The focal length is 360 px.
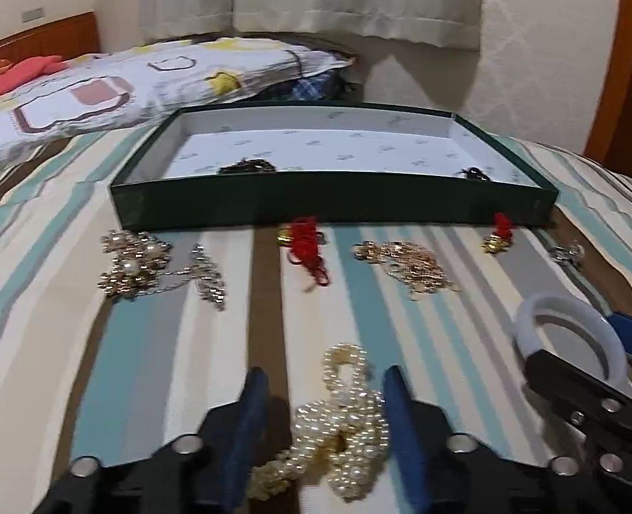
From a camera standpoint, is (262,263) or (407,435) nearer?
(407,435)

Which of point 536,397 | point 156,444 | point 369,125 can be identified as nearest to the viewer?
point 156,444

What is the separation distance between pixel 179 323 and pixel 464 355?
0.442ft

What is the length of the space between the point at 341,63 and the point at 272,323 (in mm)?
991

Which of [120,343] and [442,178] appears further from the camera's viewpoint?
[442,178]

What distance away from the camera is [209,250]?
0.204 metres

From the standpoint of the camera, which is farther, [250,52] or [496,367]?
[250,52]

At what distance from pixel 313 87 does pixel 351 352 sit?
2.821ft

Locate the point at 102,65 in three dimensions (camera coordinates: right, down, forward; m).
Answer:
(-0.712, -0.657, 0.904)

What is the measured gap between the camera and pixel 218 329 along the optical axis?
157 millimetres

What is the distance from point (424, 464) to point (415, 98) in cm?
105.3

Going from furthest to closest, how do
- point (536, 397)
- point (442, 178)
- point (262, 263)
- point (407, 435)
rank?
point (442, 178), point (262, 263), point (536, 397), point (407, 435)

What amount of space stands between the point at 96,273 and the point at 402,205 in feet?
0.650

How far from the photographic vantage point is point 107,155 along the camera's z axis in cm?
33.9

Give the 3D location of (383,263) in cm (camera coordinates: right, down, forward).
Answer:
(3.9, 0.4, 20.2)

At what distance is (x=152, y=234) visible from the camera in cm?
21.5

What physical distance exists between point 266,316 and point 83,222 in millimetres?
174

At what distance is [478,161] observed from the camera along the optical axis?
0.355 meters

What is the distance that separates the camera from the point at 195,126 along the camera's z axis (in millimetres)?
373

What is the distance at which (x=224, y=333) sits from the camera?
155mm

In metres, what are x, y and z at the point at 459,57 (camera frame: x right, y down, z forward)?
(0.379, -0.549, 0.800)

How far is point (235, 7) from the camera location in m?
1.076

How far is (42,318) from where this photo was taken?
0.499 ft
